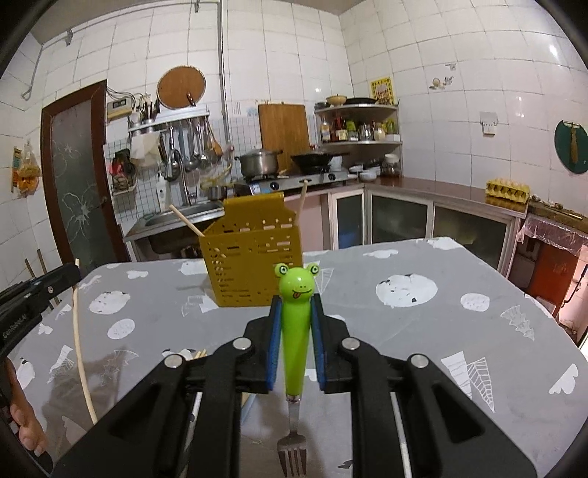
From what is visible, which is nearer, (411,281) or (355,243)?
(411,281)

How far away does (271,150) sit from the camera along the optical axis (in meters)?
1.33

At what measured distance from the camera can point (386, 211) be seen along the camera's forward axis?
1.45 metres

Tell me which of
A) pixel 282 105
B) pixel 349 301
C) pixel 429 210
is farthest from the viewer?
pixel 282 105

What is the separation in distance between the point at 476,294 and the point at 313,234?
1237 mm

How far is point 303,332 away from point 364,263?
1.179 feet

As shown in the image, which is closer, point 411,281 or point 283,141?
point 411,281

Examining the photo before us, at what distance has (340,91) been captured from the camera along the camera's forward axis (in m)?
1.87

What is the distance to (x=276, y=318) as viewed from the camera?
94mm

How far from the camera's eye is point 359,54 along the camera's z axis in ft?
5.43

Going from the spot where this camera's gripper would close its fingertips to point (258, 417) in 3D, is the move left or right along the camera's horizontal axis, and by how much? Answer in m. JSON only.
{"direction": "left", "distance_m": 0.038}

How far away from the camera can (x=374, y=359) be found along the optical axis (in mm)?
64

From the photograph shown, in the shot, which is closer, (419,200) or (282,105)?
(419,200)

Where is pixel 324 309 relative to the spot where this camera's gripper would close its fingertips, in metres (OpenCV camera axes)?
(0.044, 0.067, 0.203)

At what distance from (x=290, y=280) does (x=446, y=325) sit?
0.28 m

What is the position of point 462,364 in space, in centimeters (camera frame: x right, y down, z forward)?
(19.9, 14.6, 18.3)

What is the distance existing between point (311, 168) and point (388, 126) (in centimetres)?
89.2

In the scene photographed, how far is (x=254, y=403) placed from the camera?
7.53 inches

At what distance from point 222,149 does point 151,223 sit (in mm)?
778

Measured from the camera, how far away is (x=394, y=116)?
1.65m

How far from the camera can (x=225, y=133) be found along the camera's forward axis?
1.50 m

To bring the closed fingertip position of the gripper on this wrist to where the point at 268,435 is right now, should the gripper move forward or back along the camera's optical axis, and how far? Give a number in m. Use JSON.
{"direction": "forward", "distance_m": 0.025}

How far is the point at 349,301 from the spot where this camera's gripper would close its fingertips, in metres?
0.24

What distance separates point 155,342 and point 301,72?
2185 millimetres

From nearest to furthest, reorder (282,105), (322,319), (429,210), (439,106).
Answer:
(322,319)
(429,210)
(439,106)
(282,105)

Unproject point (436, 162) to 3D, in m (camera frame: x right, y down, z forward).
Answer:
(1.136, -0.633, 1.476)

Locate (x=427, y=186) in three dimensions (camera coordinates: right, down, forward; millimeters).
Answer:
(878, -366, 1289)
